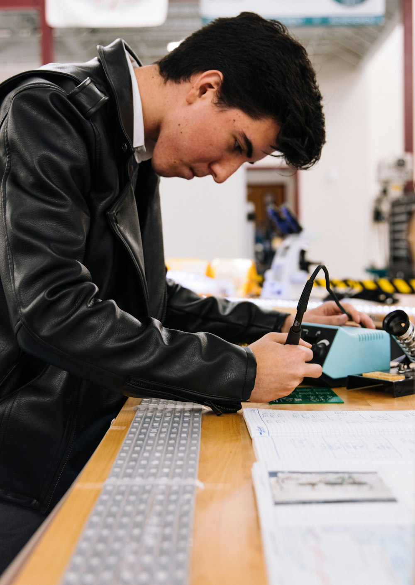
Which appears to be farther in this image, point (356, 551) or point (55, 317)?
point (55, 317)

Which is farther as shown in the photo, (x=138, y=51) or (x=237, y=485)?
(x=138, y=51)

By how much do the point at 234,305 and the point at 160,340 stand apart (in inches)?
23.0

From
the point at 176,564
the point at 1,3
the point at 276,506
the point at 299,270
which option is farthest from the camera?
the point at 1,3

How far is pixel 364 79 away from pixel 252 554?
930cm

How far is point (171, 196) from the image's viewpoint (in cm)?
498

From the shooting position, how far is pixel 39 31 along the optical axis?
287 inches

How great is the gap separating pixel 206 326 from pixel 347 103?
8092 millimetres

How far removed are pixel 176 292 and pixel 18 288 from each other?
2.25ft

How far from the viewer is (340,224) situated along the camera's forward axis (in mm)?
8633

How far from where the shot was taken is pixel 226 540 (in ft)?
1.75

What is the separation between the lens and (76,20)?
14.0 feet

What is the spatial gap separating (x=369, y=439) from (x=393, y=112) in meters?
9.36

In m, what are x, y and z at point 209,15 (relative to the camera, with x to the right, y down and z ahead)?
(0.02, -2.21, 4.21)

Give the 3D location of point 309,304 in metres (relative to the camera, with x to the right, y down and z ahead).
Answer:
(0.45, 0.05, 2.31)

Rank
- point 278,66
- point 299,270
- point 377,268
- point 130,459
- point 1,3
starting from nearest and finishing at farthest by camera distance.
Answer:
point 130,459, point 278,66, point 299,270, point 1,3, point 377,268

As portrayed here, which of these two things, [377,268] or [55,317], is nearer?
[55,317]

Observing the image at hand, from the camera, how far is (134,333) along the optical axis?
0.88 metres

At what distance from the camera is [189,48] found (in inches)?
45.0

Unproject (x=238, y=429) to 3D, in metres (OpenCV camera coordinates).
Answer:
(0.05, 0.23, 0.89)

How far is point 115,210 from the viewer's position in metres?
1.03

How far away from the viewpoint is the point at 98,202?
1.02 m

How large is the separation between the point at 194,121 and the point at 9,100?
387 millimetres
